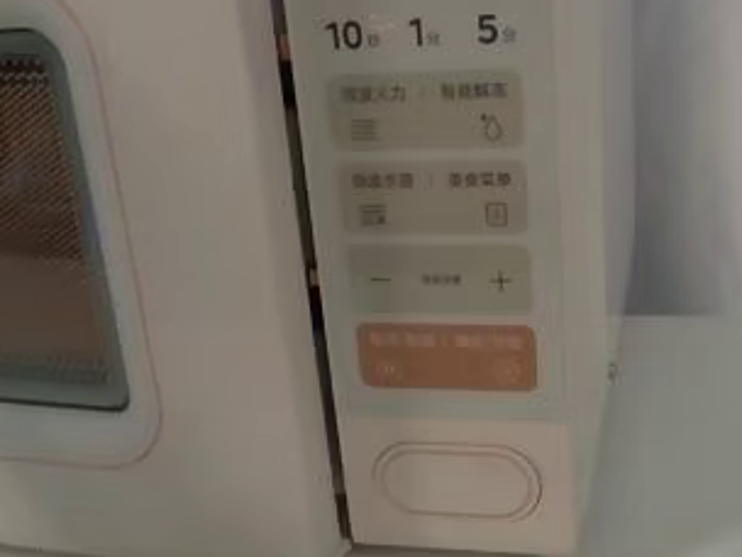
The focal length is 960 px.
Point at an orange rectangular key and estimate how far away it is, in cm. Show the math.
Position in the image: (452, 360)
Endpoints: (356, 353), (534, 359)
Size in pixels = √((534 − 356)² + (359 − 353)²) = 178 px
Real size ≈ 5.8 cm
Distance from the camera = focal length × real size / size in pixels = 960 × 5.8 / 178 = 31.3 cm
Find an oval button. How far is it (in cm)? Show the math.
Position in the image: (455, 480)
Endpoints: (374, 477), (540, 482)
Size in pixels = √((540 − 374)² + (482 − 477)²) = 166 px
Real size ≈ 5.7 cm
Distance from the camera = focal length × real size / size in pixels = 960 × 5.7 / 166 = 33.0 cm
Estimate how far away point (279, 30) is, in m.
0.285
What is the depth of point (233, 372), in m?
0.327
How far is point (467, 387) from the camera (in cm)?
31.0
